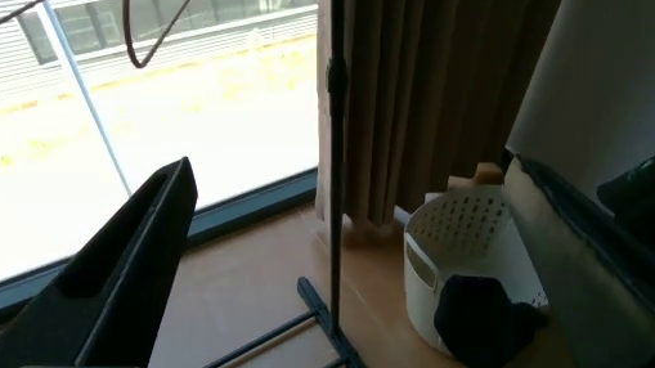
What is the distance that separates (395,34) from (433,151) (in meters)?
0.412

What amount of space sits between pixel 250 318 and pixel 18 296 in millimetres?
644

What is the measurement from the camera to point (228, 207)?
1.383 metres

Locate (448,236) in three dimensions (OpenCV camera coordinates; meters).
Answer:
(0.346, 0.148, 1.212)

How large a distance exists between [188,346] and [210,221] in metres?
0.391

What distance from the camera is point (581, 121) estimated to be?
1.288 metres

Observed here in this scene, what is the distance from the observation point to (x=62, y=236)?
1.265m

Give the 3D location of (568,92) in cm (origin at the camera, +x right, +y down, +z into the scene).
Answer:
(73.3, -28.1, 128.8)

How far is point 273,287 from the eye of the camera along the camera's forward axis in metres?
1.241

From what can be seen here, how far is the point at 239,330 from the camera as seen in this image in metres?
1.146

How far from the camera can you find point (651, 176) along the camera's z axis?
0.580 metres

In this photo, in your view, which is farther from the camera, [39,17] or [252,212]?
[252,212]

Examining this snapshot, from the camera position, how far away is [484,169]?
1.615m

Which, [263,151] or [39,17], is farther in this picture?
[263,151]

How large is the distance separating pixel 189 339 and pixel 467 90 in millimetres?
1046

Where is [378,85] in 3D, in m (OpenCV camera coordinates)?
(0.129, -0.248, 1.063)

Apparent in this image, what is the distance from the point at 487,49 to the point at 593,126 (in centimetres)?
41.0

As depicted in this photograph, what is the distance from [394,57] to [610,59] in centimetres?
62.3

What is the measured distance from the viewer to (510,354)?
873 millimetres

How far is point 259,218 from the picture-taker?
4.584ft

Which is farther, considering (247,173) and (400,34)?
(247,173)
